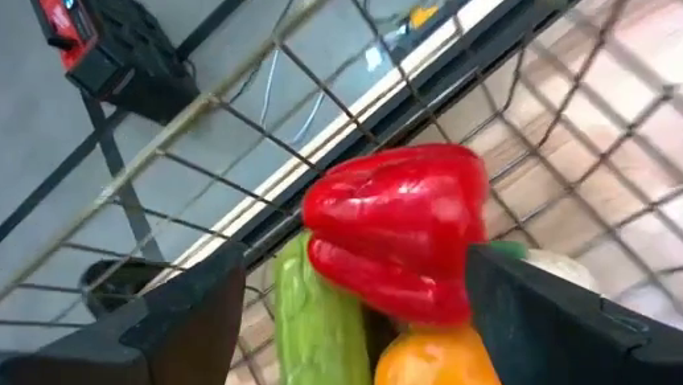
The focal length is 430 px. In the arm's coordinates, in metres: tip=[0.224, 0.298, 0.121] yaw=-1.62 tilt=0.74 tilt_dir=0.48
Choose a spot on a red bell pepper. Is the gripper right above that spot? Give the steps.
Red bell pepper: pixel (400, 228)
Spot straight below the gripper: (407, 274)
Error right in the image ~ 0.001 m
Error up in the image ~ 0.016 m
Image right, in the arm's axes = (cos(yaw), sin(yaw)) = (cos(-1.62), sin(-1.62)) = (-0.049, -0.999)
Image up, in the arm's axes = (-sin(yaw), cos(yaw)) = (0.999, -0.049)
Move = error right * image right + error up * image up = 0.001 * (-0.049, -0.999) + 0.016 * (0.999, -0.049) = (0.016, -0.002) m
Target = tip + move = (0.224, 0.298) + (0.016, -0.002) = (0.240, 0.296) m
Distance to move = sqrt(0.016**2 + (-0.002)**2) = 0.016 m
Lined up (within 0.02 m)? 0.016 < 0.02, so yes
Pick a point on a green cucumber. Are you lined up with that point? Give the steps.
Green cucumber: pixel (317, 334)
Spot straight below the gripper: (407, 274)
Error right in the image ~ -0.047 m
Error up in the image ~ -0.022 m
Image right, in the arm's axes = (cos(yaw), sin(yaw)) = (cos(-1.62), sin(-1.62)) = (-0.049, -0.999)
Image up, in the arm's axes = (-sin(yaw), cos(yaw)) = (0.999, -0.049)
Move = error right * image right + error up * image up = -0.047 * (-0.049, -0.999) + (-0.022) * (0.999, -0.049) = (-0.020, 0.048) m
Target = tip + move = (0.224, 0.298) + (-0.020, 0.048) = (0.204, 0.346) m
Distance to move = sqrt((-0.020)**2 + 0.048**2) = 0.052 m
Lined up (within 0.02 m)? 0.052 >= 0.02, so no
